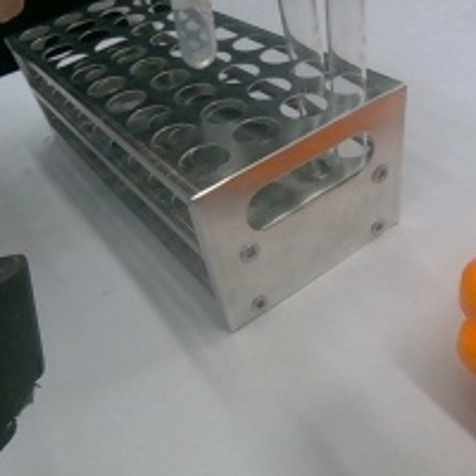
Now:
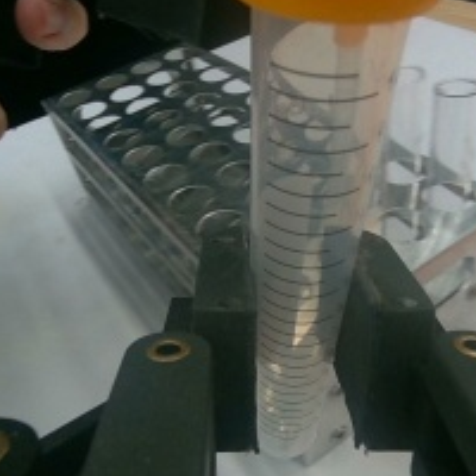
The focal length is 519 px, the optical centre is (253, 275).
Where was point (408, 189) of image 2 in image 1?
[314, 81]
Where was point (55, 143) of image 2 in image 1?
[25, 91]
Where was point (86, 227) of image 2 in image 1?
[51, 160]
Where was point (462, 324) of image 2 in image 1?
[373, 209]
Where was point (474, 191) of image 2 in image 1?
[370, 79]
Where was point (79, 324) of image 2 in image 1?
[40, 237]
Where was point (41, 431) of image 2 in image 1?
hidden
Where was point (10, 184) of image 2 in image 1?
out of view
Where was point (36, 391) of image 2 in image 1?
out of view
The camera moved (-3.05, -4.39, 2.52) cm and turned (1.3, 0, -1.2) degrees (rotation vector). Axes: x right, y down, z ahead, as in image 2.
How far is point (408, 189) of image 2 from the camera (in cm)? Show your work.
In image 1: (314, 81)
Lens distortion: small
With the camera's turn undone = (314, 81) rotated by (-1.3, 0, 1.2) degrees = (317, 96)
Shift in y = 96 - 189 = -93 px
Pixels from centre = 96 - 275 = -179 px
Depth = (focal length * move down - pixels from centre * move ahead) / shift = (519 * (-4.39) - (-179) * 2.52) / (-93) = (-2278.41 - (-451.08)) / (-93) = -1827.33 / (-93) = 19.6 cm
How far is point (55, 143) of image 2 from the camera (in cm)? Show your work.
In image 1: (25, 91)
Lens distortion: small
With the camera's turn undone = (25, 91) rotated by (-1.3, 0, 1.2) degrees = (31, 99)
Shift in y = 99 - 143 = -44 px
Pixels from centre = 99 - 275 = -176 px
Depth = (focal length * move down - pixels from centre * move ahead) / shift = (519 * (-4.39) - (-176) * 2.52) / (-44) = (-2278.41 - (-443.52)) / (-44) = -1834.89 / (-44) = 41.7 cm
